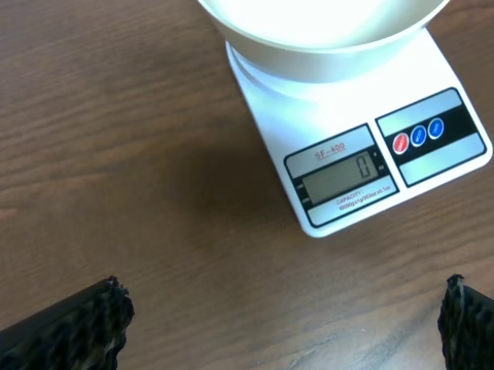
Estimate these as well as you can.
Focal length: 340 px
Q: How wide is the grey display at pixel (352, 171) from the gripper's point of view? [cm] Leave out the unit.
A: 1.9
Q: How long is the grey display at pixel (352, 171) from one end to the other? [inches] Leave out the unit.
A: 2.0
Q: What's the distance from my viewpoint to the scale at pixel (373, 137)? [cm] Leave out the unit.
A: 24.1
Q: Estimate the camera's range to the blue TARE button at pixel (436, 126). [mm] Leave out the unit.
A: 243
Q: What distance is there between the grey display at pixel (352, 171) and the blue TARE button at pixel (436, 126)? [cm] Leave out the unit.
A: 7.1
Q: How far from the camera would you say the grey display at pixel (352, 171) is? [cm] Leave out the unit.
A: 23.8
